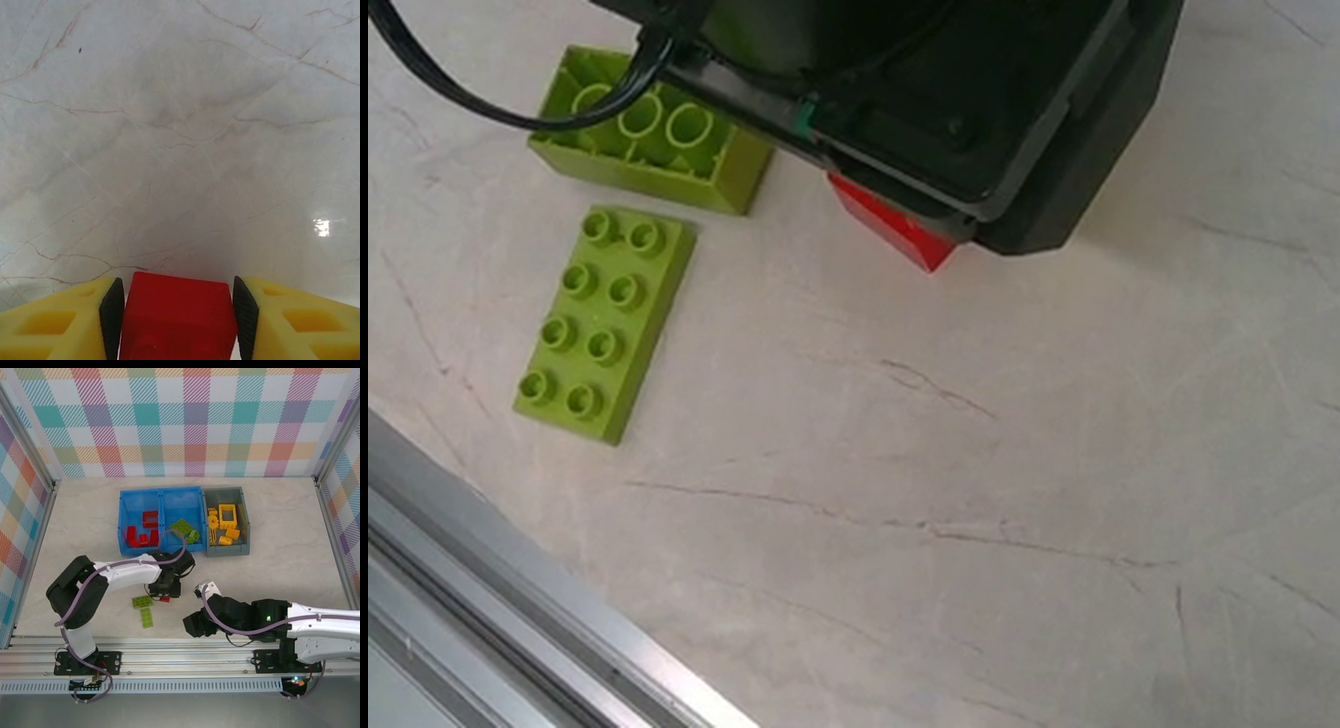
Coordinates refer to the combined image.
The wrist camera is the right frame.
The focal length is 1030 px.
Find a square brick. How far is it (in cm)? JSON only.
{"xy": [648, 131], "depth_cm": 27.3}
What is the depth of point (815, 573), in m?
0.253
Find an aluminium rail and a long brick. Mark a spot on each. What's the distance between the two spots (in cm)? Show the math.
Aluminium rail: at (555, 692), depth ≈ 27.9 cm
Long brick: at (602, 317), depth ≈ 28.2 cm
Gap across the image ≈ 10.3 cm
Depth gap = 28.2 − 27.9 = 0.3 cm
Total distance = √(gap across the image² + depth gap²) = √(10.3² + 0.3²) = 10.3 cm
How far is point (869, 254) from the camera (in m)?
0.266
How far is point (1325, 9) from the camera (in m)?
0.235
